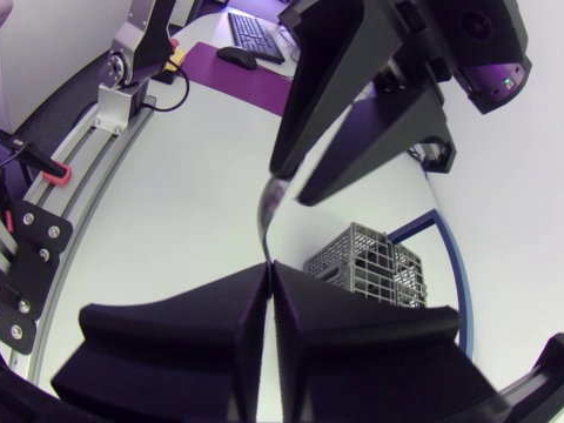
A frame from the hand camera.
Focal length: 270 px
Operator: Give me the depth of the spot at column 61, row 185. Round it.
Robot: ~0.24 m.
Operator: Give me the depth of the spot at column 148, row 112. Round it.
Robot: ~0.39 m.
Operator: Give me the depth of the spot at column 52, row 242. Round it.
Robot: ~0.20 m.
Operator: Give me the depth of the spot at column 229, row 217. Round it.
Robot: ~0.39 m.
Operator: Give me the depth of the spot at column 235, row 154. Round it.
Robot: ~0.47 m.
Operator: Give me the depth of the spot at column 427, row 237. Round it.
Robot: ~0.66 m.
